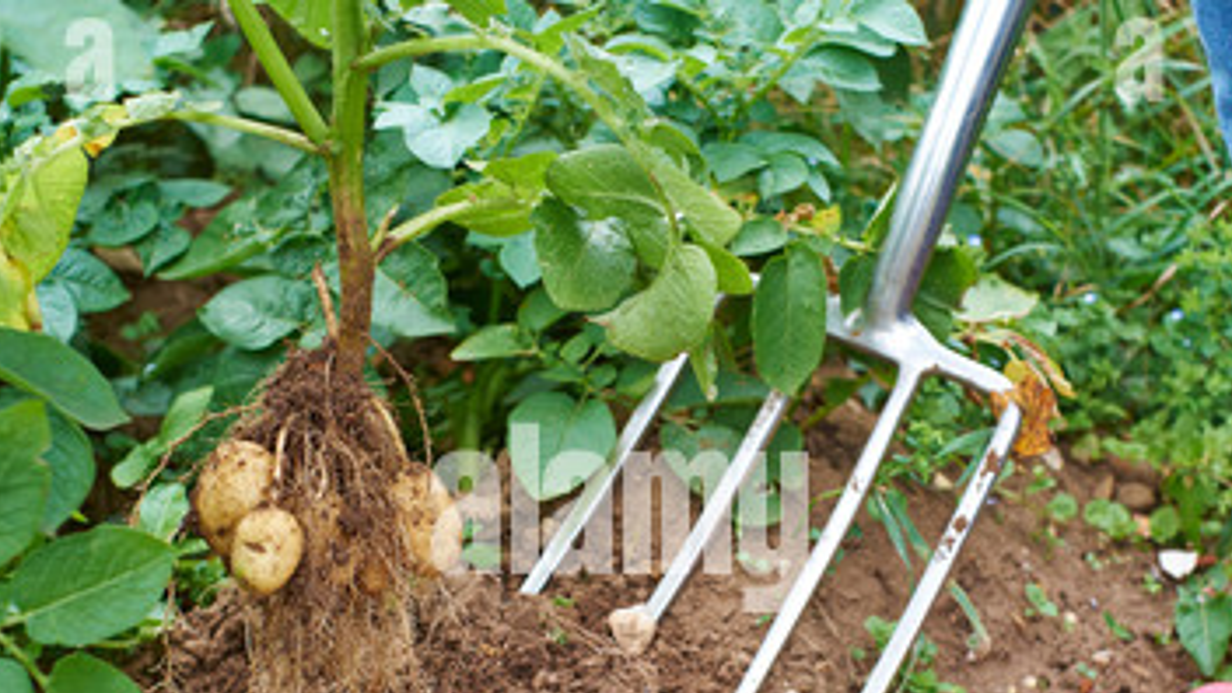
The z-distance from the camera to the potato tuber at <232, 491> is 109.2 centimeters.
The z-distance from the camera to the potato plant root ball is 114.0 centimeters.
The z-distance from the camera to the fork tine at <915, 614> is 128.4 centimeters.
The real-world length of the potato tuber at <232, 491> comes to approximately 5.2 centimeters.
